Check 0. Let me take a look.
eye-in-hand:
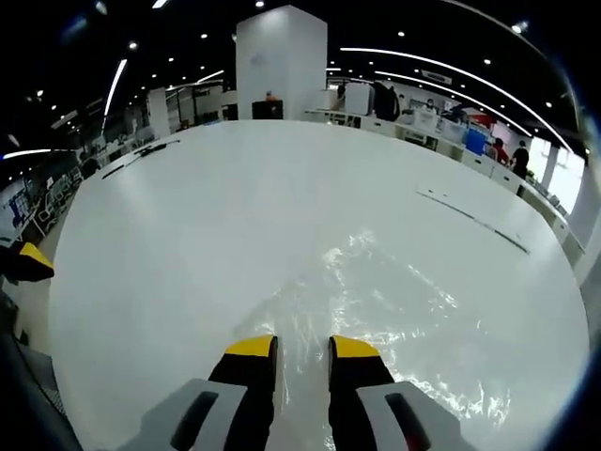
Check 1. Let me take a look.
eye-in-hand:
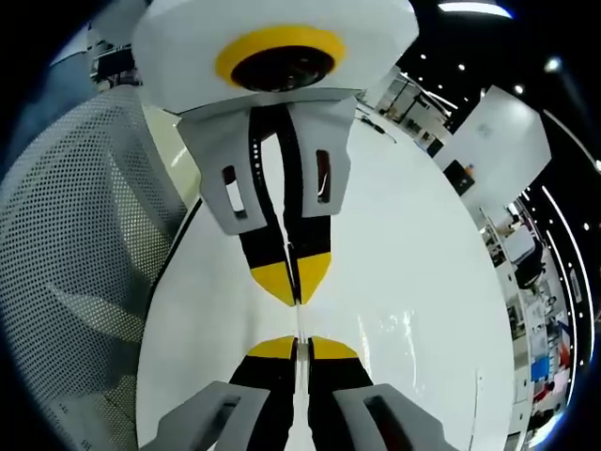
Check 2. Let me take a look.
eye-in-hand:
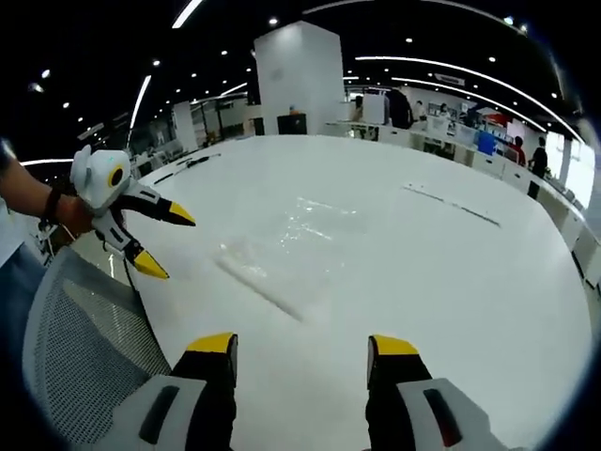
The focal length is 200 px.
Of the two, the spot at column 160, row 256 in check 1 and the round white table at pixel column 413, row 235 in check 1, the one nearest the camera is the spot at column 160, row 256 in check 1.
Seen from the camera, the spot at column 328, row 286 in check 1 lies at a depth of 227 mm.
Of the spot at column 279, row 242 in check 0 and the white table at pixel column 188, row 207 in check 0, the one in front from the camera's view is the spot at column 279, row 242 in check 0.
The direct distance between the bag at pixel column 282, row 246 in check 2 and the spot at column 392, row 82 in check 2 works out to 6105 mm.
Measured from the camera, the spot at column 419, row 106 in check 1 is 3571 mm away.
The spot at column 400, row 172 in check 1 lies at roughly 578 mm from the camera.
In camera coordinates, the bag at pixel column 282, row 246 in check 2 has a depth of 302 mm.
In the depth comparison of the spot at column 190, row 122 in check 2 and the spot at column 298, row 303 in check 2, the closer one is the spot at column 298, row 303 in check 2.
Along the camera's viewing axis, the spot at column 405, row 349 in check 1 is 216 mm out.
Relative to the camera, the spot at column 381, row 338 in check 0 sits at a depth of 124 mm.
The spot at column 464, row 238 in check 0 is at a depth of 217 mm.
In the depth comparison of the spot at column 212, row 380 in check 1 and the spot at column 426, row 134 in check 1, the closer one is the spot at column 212, row 380 in check 1.
